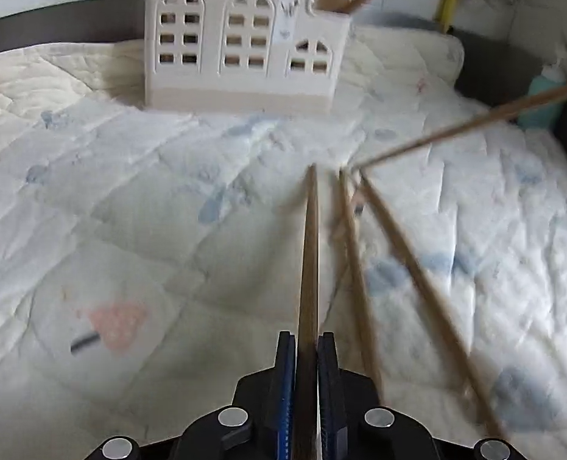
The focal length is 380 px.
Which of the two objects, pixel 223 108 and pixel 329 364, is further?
pixel 223 108

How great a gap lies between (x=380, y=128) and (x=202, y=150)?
0.19 m

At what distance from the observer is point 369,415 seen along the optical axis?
7.4 cm

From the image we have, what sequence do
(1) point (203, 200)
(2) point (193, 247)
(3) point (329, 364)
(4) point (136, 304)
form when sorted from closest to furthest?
(3) point (329, 364)
(4) point (136, 304)
(2) point (193, 247)
(1) point (203, 200)

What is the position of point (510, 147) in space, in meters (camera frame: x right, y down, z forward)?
(0.271, -0.104, 0.387)

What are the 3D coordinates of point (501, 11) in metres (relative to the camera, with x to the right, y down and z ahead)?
(0.397, -0.419, 0.529)

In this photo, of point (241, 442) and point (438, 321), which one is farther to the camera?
point (438, 321)

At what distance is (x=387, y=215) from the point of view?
23.7 centimetres

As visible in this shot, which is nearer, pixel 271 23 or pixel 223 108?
pixel 271 23

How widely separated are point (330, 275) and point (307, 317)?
57mm

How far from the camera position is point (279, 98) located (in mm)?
347

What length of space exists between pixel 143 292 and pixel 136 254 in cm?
2.7

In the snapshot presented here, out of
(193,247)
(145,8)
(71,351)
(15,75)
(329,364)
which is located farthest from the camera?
(15,75)

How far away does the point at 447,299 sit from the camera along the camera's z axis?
187mm

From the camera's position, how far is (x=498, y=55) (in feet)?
1.89

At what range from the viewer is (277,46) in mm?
314

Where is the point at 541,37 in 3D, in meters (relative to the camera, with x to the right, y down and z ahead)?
(0.471, -0.371, 0.511)

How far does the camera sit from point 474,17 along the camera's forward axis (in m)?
0.52

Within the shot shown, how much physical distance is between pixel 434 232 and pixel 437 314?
0.07 metres

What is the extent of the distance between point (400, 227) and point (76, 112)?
31.9cm

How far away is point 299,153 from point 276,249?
0.12 metres

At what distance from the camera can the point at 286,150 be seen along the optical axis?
0.971 ft

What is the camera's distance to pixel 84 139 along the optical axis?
0.919 feet
